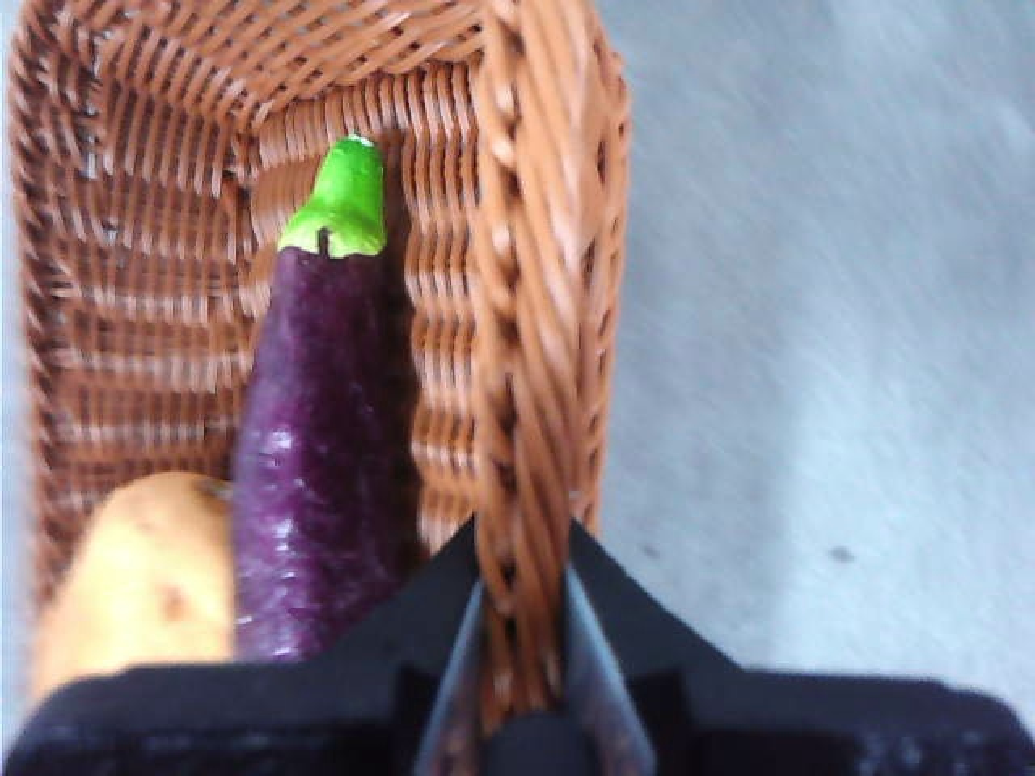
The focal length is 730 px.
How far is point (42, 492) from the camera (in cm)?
20.7
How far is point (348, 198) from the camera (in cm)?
18.4
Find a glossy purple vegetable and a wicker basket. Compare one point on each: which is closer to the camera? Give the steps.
Glossy purple vegetable: at (317, 540), depth ≈ 16.1 cm
Wicker basket: at (173, 122), depth ≈ 22.7 cm
Comparison: 16.1 < 22.7
Closer to the camera: glossy purple vegetable
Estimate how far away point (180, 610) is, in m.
0.179
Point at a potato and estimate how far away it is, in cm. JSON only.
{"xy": [146, 594], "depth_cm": 18.2}
